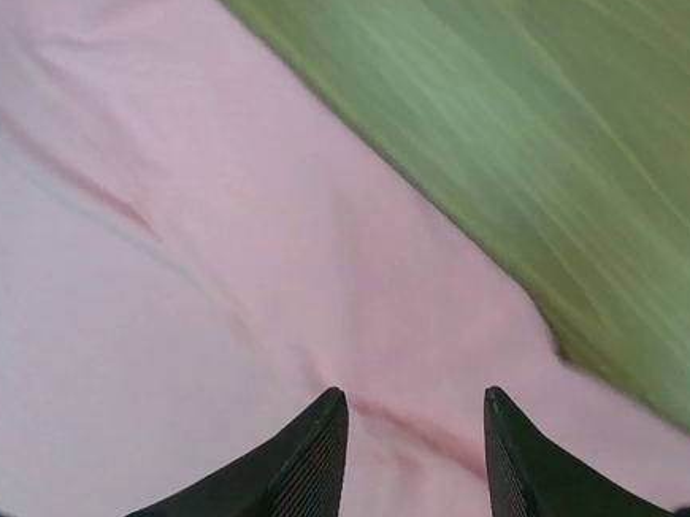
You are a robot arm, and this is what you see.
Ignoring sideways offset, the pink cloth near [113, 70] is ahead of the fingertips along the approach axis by 218 millimeters.
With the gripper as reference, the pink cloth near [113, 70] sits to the left.
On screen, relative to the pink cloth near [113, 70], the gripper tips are lower.
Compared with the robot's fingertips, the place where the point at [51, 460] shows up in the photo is lower.
